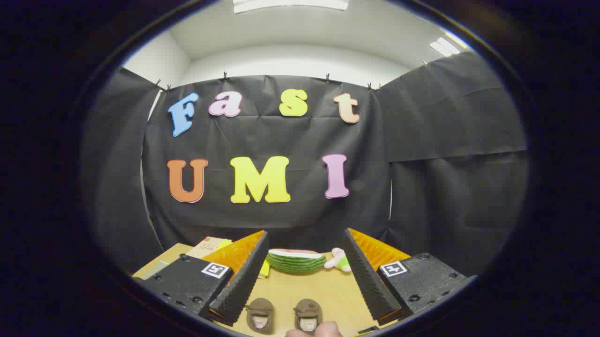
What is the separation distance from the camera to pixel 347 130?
39.54 inches

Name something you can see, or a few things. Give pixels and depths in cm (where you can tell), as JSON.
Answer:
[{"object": "wooden table", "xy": [323, 292]}, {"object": "watermelon-slice toy", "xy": [296, 260], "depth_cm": 56.1}]

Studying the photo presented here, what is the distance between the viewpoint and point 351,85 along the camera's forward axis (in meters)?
1.04

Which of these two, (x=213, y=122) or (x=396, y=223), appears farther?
(x=396, y=223)

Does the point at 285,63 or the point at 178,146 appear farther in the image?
the point at 285,63

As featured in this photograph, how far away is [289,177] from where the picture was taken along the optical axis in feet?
2.98

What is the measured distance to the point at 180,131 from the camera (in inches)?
30.29

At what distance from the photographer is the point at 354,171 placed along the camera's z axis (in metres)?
0.98

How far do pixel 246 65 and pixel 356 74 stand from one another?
0.98 metres

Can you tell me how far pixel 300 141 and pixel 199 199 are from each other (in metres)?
0.77

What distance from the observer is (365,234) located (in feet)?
3.15

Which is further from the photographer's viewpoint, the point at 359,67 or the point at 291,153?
the point at 359,67

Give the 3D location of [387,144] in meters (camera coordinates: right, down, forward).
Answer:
(0.641, -0.266, 1.054)

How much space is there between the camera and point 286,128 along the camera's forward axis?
3.044 ft

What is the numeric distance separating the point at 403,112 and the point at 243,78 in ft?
4.00

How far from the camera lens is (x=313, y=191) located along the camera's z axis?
0.92 m

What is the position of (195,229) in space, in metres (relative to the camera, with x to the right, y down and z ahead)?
(-0.721, 0.411, 0.759)

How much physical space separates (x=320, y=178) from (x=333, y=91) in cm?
79.4
